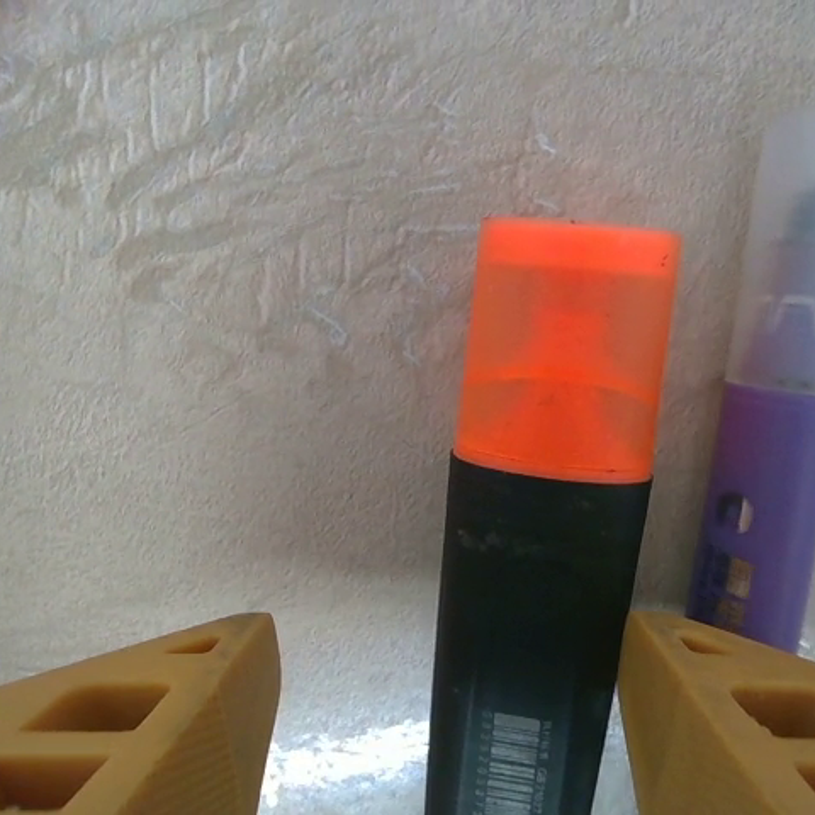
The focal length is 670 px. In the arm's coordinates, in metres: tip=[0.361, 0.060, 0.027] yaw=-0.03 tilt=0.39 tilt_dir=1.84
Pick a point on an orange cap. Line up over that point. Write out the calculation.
Orange cap: at (566, 365)
Where the gripper would land: (460, 657)
Offset right in the image: about 0.015 m
Offset up in the image: about 0.040 m
Image right, in the arm's axes = (cos(yaw), sin(yaw)) = (cos(-0.03), sin(-0.03)) = (1.000, -0.030)
Image up, in the arm's axes = (-sin(yaw), cos(yaw)) = (0.030, 1.000)
Move = offset right * image right + offset up * image up = 0.015 * (1.000, -0.030) + 0.040 * (0.030, 1.000) = (0.016, 0.040) m
New position = tip + move = (0.361, 0.060) + (0.016, 0.040) = (0.377, 0.100) m
Distance to move = sqrt(0.016^2 + 0.040^2) = 0.043 m
Lined up to begin with (within 0.02 m)? 0.043 >= 0.02, so no
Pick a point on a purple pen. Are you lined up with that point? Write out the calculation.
Purple pen: at (781, 460)
Where the gripper would land: (460, 657)
Offset right in the image: about 0.043 m
Offset up in the image: about 0.028 m
Image right, in the arm's axes = (cos(yaw), sin(yaw)) = (cos(-0.03), sin(-0.03)) = (1.000, -0.030)
Image up, in the arm's axes = (-sin(yaw), cos(yaw)) = (0.030, 1.000)
Move = offset right * image right + offset up * image up = 0.043 * (1.000, -0.030) + 0.028 * (0.030, 1.000) = (0.044, 0.027) m
New position = tip + move = (0.361, 0.060) + (0.044, 0.027) = (0.405, 0.087) m
Distance to move = sqrt(0.044^2 + 0.027^2) = 0.052 m
Lined up (within 0.02 m)? 0.052 >= 0.02, so no
